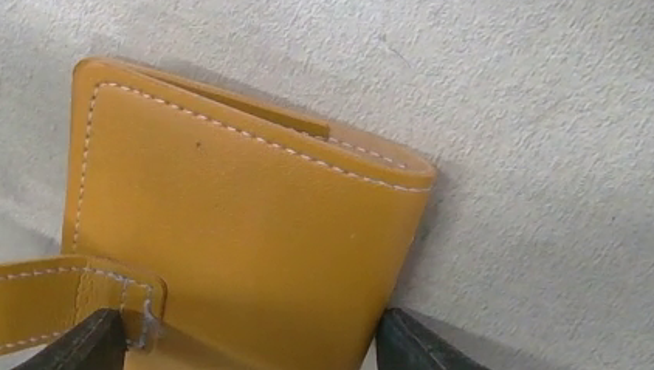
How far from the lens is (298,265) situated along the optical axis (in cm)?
13.3

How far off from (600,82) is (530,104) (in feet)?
0.038

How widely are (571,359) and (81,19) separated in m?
0.129

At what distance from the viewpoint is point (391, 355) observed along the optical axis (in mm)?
132

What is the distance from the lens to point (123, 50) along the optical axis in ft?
0.490

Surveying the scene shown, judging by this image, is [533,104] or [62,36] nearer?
[533,104]

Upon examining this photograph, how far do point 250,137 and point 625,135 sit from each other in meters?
0.066

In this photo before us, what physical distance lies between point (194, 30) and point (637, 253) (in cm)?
9.8

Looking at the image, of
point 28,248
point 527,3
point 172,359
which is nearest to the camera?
point 527,3

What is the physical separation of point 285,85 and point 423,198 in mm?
37

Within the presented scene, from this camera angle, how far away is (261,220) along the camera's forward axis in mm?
131

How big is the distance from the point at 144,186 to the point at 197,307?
2.8 centimetres

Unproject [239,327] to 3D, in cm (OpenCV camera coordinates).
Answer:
(-1.9, 3.0, 14.1)

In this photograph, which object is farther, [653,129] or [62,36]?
[62,36]

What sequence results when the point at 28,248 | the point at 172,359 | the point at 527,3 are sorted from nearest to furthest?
the point at 527,3 → the point at 172,359 → the point at 28,248

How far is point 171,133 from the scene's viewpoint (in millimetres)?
129

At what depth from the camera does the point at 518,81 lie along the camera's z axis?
0.127m

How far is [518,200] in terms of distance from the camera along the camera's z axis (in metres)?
0.134

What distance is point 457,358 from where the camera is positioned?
0.110m

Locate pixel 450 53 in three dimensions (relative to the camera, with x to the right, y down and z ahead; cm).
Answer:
(2.2, -2.4, 12.9)

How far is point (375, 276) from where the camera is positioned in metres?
0.132

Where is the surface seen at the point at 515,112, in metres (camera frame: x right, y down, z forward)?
(0.034, -0.013, 0.129)

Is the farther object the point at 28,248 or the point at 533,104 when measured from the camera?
the point at 28,248
